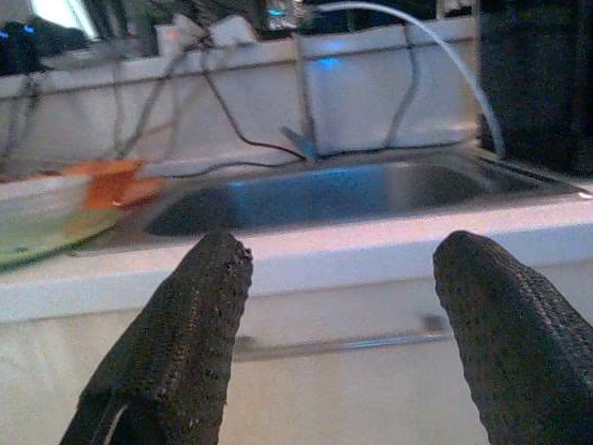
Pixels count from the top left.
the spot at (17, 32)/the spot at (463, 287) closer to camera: the spot at (463, 287)
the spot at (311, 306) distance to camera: 39.6 cm
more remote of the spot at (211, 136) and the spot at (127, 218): the spot at (211, 136)
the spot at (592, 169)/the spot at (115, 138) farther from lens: the spot at (115, 138)
